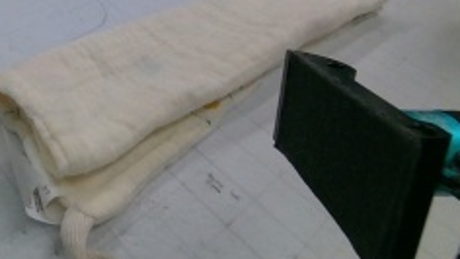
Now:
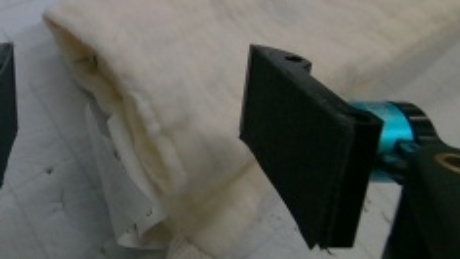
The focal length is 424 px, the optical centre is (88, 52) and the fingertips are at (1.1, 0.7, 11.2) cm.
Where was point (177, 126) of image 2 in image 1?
[61, 132]
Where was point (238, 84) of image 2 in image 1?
[113, 112]
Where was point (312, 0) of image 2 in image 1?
[171, 57]
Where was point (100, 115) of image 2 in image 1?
[19, 142]
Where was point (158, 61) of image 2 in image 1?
[51, 98]
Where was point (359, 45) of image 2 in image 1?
[199, 80]
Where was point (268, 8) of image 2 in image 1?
[139, 65]
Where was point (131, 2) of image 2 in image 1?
[37, 68]
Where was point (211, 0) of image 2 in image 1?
[98, 64]
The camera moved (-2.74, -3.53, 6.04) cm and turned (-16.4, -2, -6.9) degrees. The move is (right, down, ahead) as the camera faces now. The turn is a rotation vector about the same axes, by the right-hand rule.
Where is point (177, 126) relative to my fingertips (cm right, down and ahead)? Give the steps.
In image 1: (61, 132)
Lens distortion: small
Without the rotation = (61, 132) rotated by (16.4, 2, 6.9) degrees = (74, 7)
Parallax in y = 7 - 126 = -119 px
Pixels from centre = 7 - 52 = -45 px
Depth = (focal length * move down - pixels from centre * move ahead) / parallax = (424 * (-3.53) - (-45) * 6.04) / (-119) = (-1496.72 - (-271.8)) / (-119) = -1224.92 / (-119) = 10.3 cm
Right of the camera = (x - centre x) * depth / focal length = (177 - 88) * 10.3 / 424 = 2.2 cm
Down from the camera = (y - centre y) * depth / focal length = (126 - 52) * 10.3 / 424 = 1.8 cm
Offset = (right, down, depth) - fingertips = (2.2, 1.8, 10.3) - (1.1, 0.7, 11.2) = (1.1, 1.1, -0.9) cm
Is that point where the fingertips would close? yes
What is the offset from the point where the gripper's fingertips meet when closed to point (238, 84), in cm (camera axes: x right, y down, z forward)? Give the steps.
In image 1: (113, 112)
Lens distortion: small
Without the rotation = (113, 112) rotated by (16.4, 2, 6.9) degrees = (128, -6)
Parallax in x = 128 - 238 = -110 px
Pixels from centre = 128 - 88 = 40 px
Depth = (focal length * move right - pixels from centre * move ahead) / parallax = (424 * (-2.74) - 40 * 6.04) / (-110) = (-1161.76 - 241.6) / (-110) = -1403.36 / (-110) = 12.8 cm
Right of the camera = (x - centre x) * depth / focal length = (238 - 88) * 12.8 / 424 = 4.5 cm
Down from the camera = (y - centre y) * depth / focal length = (84 - 52) * 12.8 / 424 = 1.0 cm
Offset = (right, down, depth) - fingertips = (4.5, 1.0, 12.8) - (1.1, 0.7, 11.2) = (3.4, 0.3, 1.6) cm
Is that point where the fingertips would close? maybe
